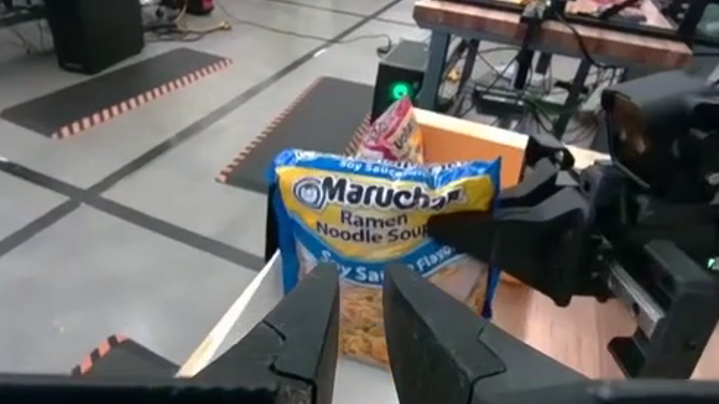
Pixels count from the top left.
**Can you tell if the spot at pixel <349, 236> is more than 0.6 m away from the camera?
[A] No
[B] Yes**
[A] No

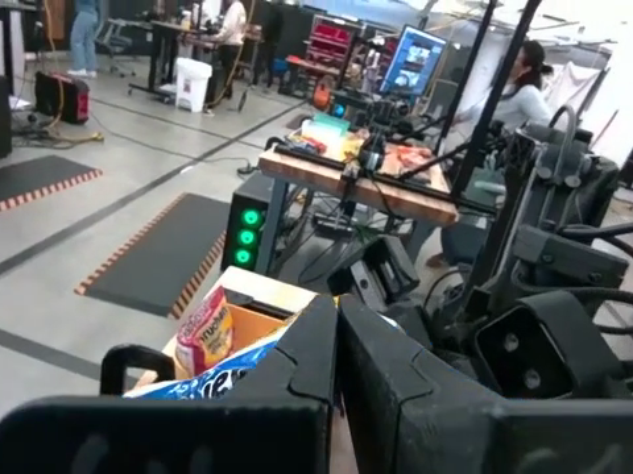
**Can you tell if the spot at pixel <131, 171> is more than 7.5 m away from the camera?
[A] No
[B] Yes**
[A] No

